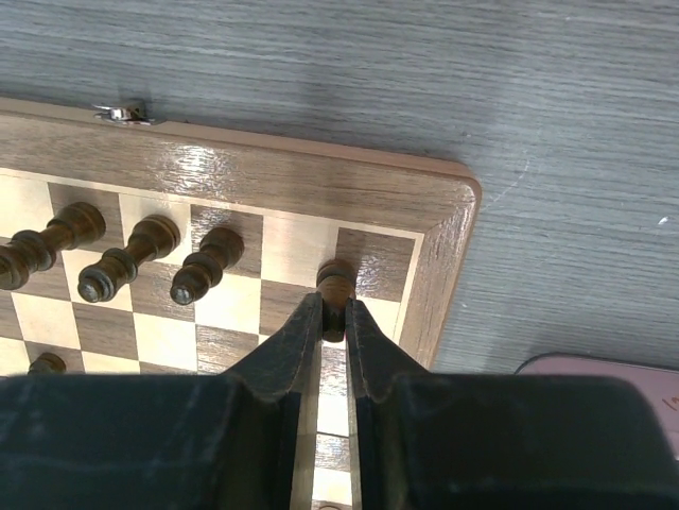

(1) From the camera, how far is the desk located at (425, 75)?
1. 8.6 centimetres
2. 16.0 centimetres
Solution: 2
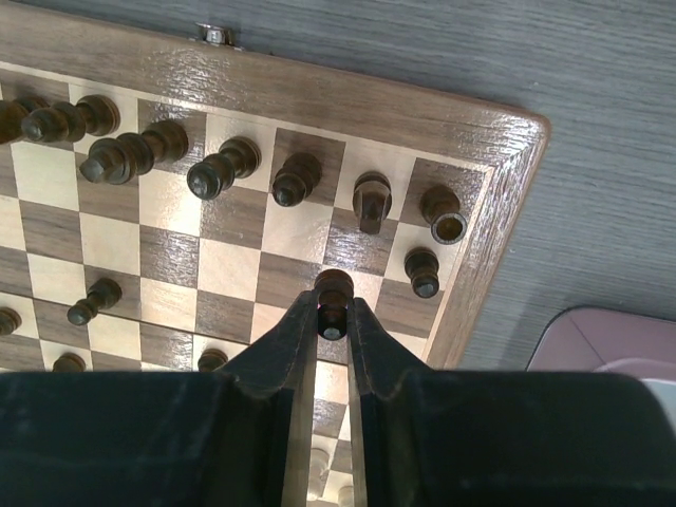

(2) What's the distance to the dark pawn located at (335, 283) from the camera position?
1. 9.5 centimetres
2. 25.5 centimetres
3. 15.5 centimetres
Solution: 3
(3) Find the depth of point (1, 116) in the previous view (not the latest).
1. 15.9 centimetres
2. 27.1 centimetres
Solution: 1
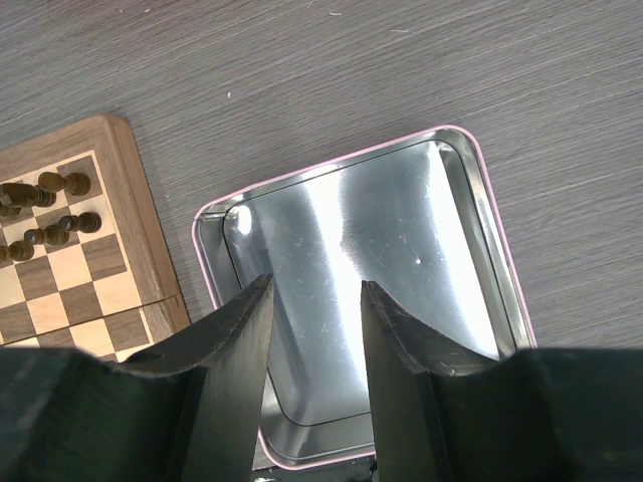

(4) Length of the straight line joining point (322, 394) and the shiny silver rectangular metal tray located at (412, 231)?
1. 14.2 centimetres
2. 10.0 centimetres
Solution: 1
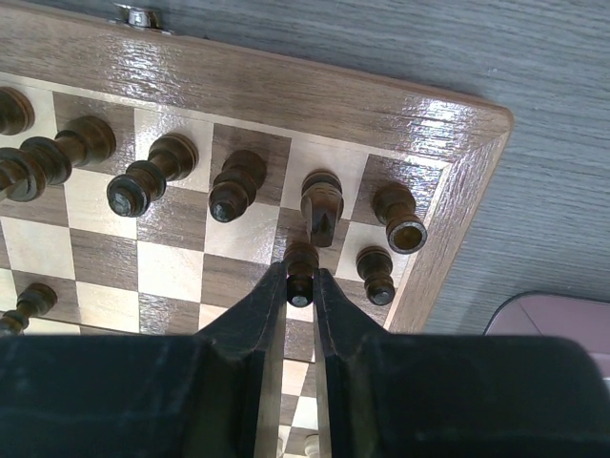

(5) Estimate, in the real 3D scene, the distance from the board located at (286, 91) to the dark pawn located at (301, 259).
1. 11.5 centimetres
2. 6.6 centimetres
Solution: 2
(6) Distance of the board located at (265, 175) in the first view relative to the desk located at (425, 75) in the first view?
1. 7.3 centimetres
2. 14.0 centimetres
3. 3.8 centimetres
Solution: 1
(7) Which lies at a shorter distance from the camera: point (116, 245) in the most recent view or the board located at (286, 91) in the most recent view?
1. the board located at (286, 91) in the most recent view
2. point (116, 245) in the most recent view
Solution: 1
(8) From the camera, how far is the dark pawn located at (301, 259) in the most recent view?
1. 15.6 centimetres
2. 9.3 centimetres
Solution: 1
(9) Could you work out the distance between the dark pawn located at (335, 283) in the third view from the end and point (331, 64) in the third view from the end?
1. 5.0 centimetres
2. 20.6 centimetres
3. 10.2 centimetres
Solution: 3
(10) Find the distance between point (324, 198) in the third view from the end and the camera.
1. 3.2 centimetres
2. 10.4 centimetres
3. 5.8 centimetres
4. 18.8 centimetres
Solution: 4
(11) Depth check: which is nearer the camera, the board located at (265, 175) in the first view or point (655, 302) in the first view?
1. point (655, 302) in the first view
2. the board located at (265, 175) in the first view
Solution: 2
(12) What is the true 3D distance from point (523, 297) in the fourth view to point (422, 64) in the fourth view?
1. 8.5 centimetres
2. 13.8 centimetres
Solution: 2
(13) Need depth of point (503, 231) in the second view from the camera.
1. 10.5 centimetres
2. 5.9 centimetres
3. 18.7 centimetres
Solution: 3
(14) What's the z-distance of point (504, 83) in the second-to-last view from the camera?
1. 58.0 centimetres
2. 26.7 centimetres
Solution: 2
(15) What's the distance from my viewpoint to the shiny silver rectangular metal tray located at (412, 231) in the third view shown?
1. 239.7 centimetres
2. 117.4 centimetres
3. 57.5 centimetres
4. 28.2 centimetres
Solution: 4
